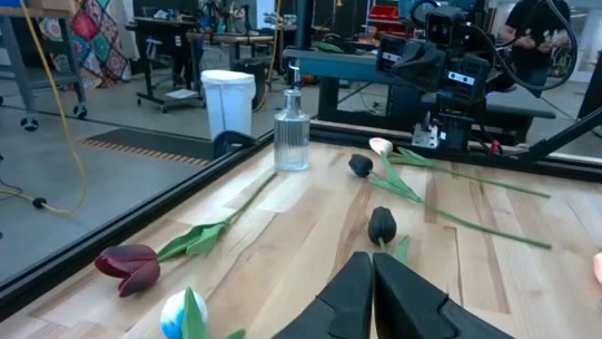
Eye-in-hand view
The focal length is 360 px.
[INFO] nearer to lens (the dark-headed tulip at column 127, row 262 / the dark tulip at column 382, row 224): dark-headed tulip
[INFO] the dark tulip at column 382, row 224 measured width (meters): 0.032
